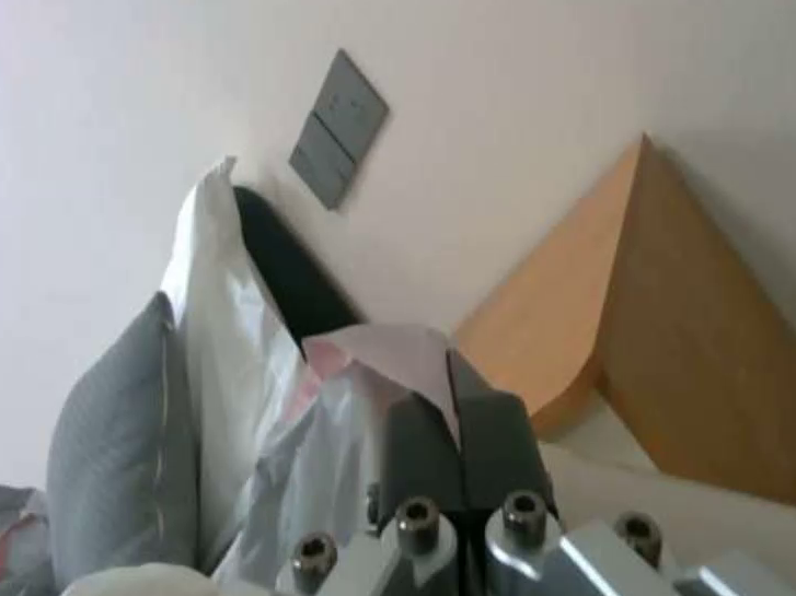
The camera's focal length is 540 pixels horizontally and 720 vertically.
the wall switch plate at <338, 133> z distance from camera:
73.1 centimeters
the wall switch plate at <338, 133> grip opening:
9.6 centimeters
